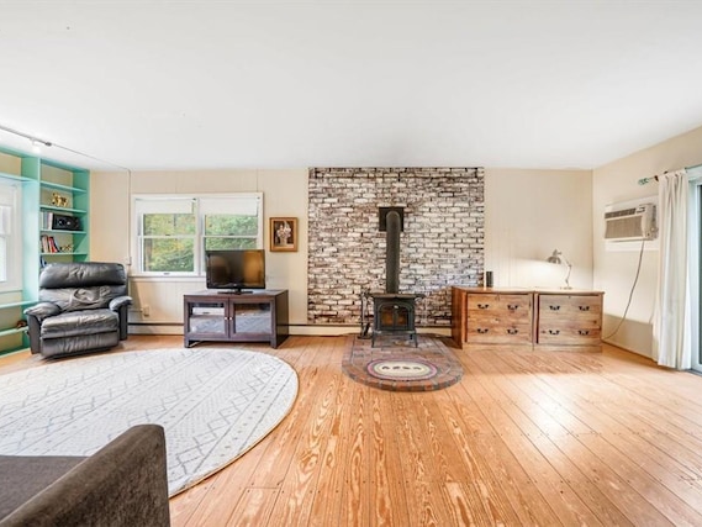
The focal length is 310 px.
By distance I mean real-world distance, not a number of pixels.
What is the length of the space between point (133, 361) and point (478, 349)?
4045 millimetres

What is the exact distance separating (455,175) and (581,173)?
184cm

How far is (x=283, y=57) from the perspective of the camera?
6.85 ft

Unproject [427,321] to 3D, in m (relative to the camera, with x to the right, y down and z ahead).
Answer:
(1.13, 0.85, 4.52)

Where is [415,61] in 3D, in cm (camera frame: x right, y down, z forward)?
(44, -136, 207)

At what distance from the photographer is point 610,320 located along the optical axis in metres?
4.06

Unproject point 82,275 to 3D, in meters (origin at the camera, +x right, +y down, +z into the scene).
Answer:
(-3.54, 0.16, 4.28)

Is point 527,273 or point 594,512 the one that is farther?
point 527,273

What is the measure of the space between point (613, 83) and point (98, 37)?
3501 mm

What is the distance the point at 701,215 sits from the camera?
3.06m

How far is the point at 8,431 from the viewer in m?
2.18

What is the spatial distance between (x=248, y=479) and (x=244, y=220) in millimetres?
3717

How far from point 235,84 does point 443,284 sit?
3.48 metres

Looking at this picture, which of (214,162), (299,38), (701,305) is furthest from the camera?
(214,162)

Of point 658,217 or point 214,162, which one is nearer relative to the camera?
point 658,217

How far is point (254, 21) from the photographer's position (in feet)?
5.86

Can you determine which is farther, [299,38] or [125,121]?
[125,121]

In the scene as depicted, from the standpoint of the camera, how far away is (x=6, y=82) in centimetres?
244

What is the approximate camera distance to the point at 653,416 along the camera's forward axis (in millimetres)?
2240

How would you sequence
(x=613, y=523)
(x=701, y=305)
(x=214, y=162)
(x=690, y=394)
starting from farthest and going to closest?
(x=214, y=162) → (x=701, y=305) → (x=690, y=394) → (x=613, y=523)

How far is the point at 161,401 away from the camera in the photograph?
2.58 metres

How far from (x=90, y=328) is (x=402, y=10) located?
4443 mm

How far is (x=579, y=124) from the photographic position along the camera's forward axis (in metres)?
2.96
